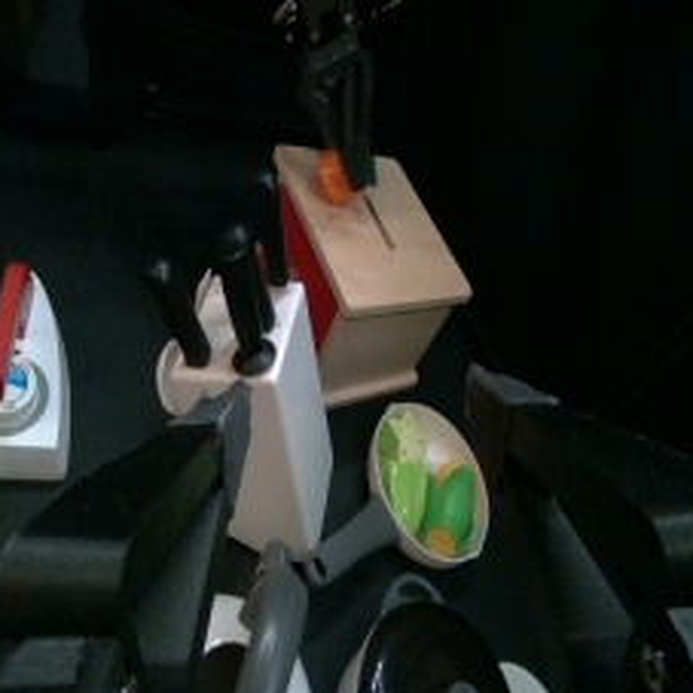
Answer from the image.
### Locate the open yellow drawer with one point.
The camera can't see the open yellow drawer from here.

### Range to the white knife block in millimetres? No need to be exact.
Around 279 millimetres.

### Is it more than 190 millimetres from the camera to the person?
I don't see a person.

### The red-and-white iron vs the spot at (557,212): is the first one nearer the camera?
Yes.

